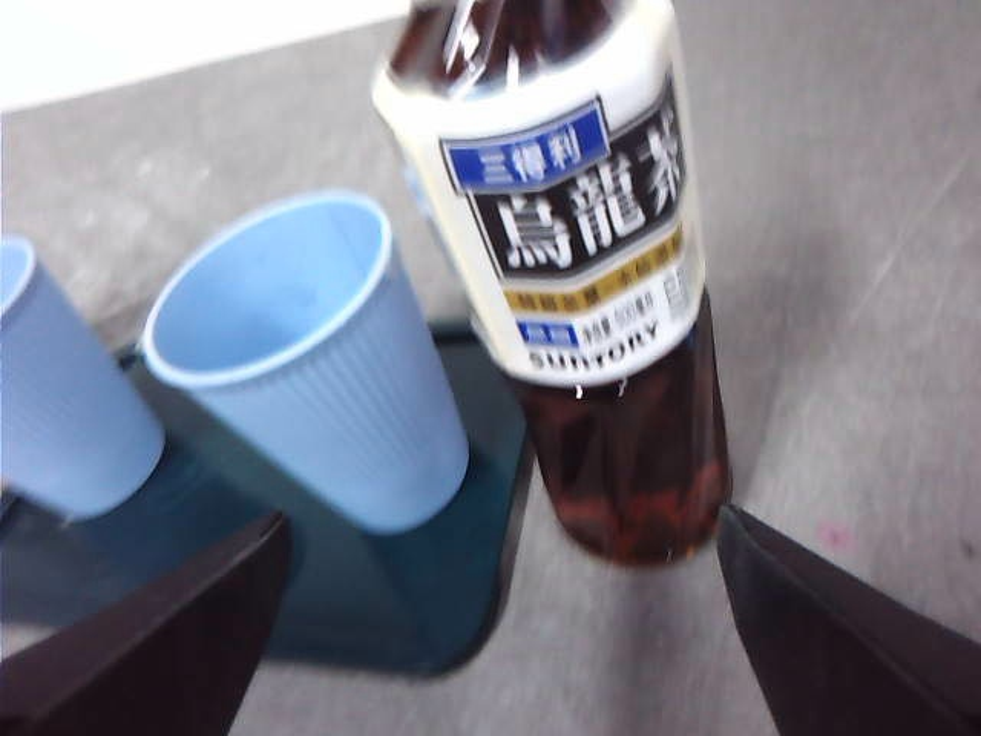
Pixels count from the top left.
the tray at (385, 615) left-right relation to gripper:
left
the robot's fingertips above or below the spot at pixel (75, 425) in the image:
below
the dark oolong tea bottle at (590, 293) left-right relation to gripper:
right
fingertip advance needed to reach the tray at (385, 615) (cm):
9.3
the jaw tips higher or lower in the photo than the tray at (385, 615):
higher
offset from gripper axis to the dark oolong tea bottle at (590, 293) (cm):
2.0 to the right, 2.9 up
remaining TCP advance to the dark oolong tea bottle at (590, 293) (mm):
53
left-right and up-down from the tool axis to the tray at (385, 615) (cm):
4.2 to the left, 9.9 down
